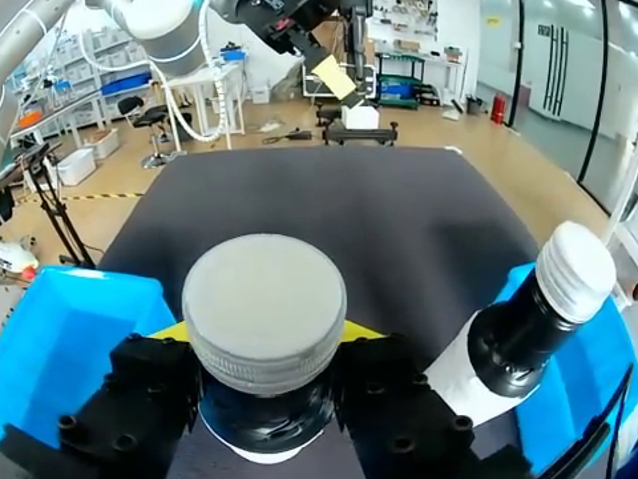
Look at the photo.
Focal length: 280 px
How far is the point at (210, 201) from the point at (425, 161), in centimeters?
43.7
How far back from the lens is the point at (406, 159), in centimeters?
55.8
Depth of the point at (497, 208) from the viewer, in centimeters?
43.8
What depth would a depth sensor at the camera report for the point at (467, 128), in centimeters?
296.6
